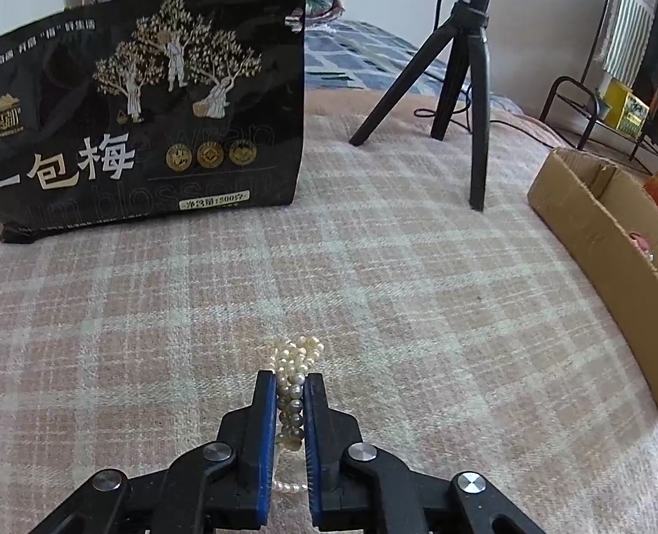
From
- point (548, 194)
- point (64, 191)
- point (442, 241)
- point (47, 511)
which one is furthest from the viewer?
point (548, 194)

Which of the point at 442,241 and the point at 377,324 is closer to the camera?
the point at 377,324

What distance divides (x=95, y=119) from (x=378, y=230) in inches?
7.77

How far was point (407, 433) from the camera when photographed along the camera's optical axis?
0.148 m

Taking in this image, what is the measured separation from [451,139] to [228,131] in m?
0.292

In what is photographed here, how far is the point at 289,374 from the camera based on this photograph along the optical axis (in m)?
0.120

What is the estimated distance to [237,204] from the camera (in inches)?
9.06

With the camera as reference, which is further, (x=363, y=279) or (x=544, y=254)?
(x=544, y=254)

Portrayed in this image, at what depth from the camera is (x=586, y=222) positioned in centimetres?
24.3

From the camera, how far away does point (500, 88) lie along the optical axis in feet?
5.553

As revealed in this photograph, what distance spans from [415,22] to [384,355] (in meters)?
1.722

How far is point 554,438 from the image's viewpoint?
0.500ft

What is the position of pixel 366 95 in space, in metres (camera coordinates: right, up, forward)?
(0.054, 0.228, 0.433)

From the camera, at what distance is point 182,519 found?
0.164 feet

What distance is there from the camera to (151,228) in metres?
0.212

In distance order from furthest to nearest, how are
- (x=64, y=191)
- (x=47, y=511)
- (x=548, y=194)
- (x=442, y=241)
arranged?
(x=548, y=194), (x=442, y=241), (x=64, y=191), (x=47, y=511)

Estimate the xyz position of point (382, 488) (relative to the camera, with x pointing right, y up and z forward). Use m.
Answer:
(0.012, -0.046, 0.064)

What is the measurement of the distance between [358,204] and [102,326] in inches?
7.44

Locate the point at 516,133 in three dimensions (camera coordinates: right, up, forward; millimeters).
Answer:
(289, 205, 461)

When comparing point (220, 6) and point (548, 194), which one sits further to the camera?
point (548, 194)

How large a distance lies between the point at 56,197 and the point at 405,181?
270 mm

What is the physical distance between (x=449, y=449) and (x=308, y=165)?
0.233m

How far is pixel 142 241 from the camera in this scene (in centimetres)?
20.3
